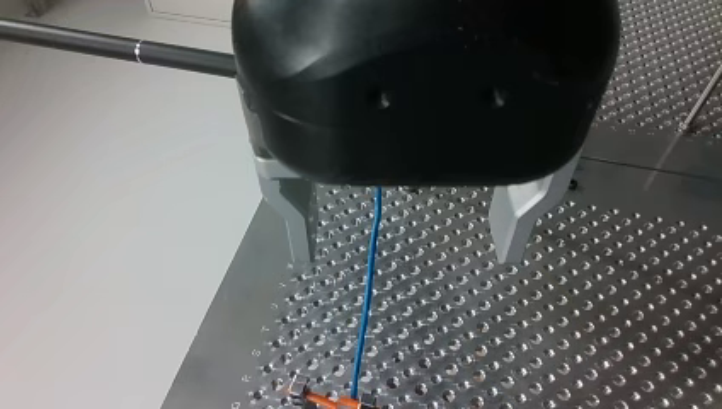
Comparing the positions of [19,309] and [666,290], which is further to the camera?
[19,309]

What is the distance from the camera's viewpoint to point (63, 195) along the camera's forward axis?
1.504m

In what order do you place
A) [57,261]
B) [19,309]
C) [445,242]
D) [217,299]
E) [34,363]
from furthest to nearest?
[57,261], [19,309], [34,363], [445,242], [217,299]

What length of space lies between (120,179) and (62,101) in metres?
0.464

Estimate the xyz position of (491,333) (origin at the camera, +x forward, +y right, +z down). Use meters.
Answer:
(0.399, 0.097, 0.090)

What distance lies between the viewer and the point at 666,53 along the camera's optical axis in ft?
2.169

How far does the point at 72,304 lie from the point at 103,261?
0.132 m

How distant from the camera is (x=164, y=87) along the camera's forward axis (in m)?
1.818

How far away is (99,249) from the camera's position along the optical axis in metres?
1.388

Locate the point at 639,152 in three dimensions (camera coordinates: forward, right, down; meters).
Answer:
(0.538, 0.284, -0.066)

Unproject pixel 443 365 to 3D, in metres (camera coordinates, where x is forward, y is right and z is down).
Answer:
(0.381, 0.058, 0.110)

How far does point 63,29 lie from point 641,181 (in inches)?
28.85

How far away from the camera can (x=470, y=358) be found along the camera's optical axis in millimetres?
386

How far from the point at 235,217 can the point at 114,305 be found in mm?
386

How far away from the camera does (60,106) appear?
1.748 meters

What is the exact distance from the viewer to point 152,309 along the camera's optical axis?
1.296 m

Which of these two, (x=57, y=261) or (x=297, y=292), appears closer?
(x=297, y=292)

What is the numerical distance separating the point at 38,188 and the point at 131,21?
0.754 meters

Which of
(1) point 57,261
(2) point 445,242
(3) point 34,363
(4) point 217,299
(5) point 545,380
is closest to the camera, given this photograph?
(5) point 545,380

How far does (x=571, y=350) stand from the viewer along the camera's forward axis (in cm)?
39.2

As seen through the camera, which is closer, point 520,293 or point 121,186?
point 520,293

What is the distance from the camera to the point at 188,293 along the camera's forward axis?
1.331m

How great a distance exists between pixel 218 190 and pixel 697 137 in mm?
1260
